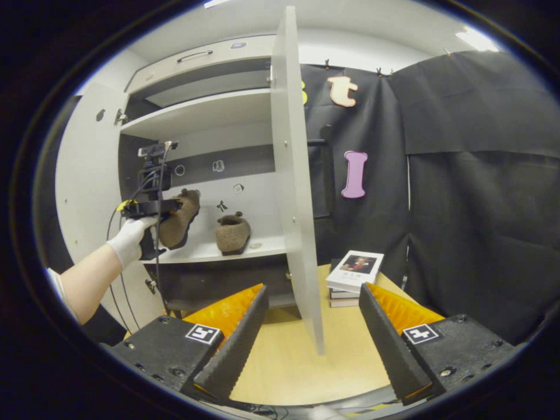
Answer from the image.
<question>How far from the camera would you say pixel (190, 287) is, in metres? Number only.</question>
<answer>0.574</answer>
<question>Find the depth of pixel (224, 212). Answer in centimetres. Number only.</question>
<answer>70.8</answer>
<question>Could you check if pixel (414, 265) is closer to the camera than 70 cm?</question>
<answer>No.</answer>
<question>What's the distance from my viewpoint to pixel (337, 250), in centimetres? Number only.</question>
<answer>101.1</answer>
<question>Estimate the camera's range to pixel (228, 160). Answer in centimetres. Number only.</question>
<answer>67.4</answer>
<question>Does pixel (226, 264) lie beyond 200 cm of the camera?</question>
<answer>No.</answer>
